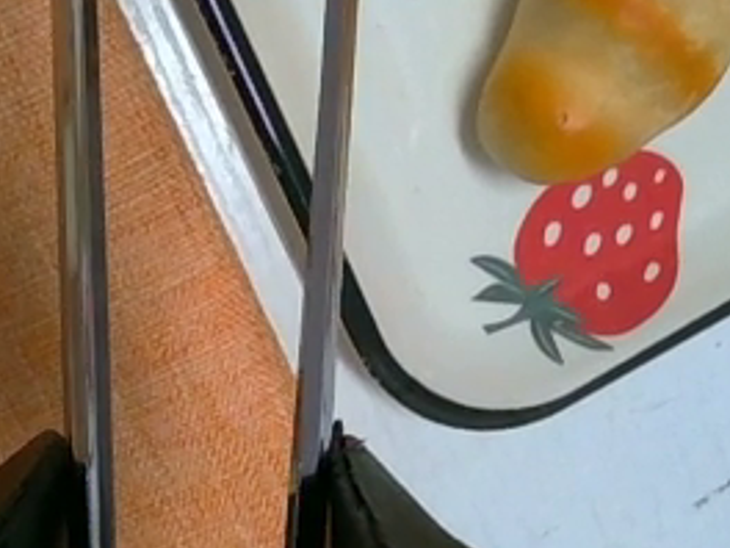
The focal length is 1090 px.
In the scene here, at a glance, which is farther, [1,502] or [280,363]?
[280,363]

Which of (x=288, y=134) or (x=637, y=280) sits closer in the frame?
(x=288, y=134)

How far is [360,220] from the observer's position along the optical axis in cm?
26.8

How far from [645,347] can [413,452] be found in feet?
0.219

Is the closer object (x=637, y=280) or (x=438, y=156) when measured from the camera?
(x=438, y=156)

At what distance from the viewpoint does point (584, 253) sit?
0.294 meters

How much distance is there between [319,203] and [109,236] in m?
0.048

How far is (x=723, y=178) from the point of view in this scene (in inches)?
11.93

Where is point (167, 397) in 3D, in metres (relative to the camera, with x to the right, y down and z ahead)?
(-0.046, 0.029, 0.249)

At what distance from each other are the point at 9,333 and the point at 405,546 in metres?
0.160

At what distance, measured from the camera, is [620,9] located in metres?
0.245

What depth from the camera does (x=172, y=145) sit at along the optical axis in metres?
0.236

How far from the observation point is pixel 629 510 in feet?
1.070

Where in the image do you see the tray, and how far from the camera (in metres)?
(424, 98), 0.267 metres

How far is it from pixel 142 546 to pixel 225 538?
21 millimetres

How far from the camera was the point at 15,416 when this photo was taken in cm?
24.3

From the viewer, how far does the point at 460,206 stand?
27.7 centimetres

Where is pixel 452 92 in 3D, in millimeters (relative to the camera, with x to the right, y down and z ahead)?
(20, -44, 269)
